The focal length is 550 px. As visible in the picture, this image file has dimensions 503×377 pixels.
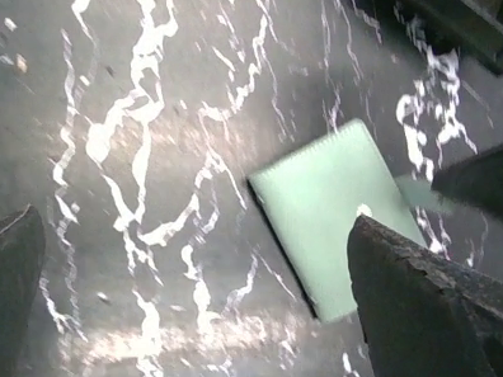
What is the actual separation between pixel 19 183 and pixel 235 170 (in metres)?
0.13

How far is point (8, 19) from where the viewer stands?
0.992 ft

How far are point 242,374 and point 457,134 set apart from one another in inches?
9.00

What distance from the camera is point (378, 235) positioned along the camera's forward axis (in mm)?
131

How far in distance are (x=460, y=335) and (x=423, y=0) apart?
32.6 cm

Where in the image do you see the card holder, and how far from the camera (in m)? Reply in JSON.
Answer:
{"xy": [317, 206], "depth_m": 0.364}

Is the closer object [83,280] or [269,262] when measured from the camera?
[83,280]

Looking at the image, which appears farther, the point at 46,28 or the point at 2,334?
the point at 46,28

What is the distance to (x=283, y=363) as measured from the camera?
1.157 ft

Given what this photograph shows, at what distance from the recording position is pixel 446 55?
414 mm

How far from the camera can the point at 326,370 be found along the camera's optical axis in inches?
14.30

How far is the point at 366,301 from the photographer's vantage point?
13.6 centimetres

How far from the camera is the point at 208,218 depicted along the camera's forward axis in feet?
1.11

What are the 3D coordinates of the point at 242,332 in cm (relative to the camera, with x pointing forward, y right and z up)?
(34.4, -0.6, -8.8)

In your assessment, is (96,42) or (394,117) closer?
(96,42)

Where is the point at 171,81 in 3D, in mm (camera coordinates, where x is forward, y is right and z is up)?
(336, -50, 66)

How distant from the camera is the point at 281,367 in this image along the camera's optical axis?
35.2 centimetres

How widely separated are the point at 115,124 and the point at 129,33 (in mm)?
57
